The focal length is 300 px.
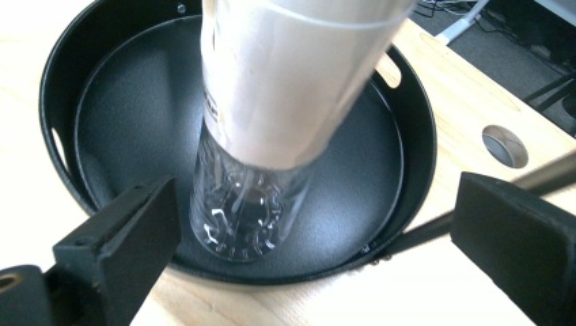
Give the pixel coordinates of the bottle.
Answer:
[272, 136]

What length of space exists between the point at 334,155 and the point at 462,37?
163.0cm

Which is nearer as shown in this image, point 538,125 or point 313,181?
point 313,181

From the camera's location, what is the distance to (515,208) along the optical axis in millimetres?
67

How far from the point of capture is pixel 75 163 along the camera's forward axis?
6.97 inches

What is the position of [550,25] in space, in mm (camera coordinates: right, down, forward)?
(1311, -685, 1465)

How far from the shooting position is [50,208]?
16.6cm

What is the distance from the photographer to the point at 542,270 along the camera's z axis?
0.203 ft

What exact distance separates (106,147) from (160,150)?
3.3cm

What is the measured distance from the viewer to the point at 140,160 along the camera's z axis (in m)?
0.190

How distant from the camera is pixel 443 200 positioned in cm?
23.6

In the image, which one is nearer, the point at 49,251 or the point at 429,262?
the point at 49,251

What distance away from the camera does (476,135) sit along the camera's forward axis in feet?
0.922

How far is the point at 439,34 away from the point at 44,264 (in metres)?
1.657

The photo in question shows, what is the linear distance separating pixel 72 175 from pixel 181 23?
0.158m

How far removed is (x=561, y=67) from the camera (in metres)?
1.488

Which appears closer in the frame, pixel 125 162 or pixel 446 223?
pixel 446 223

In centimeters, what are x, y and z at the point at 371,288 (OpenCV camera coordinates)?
(5.4, 8.1, 18.8)
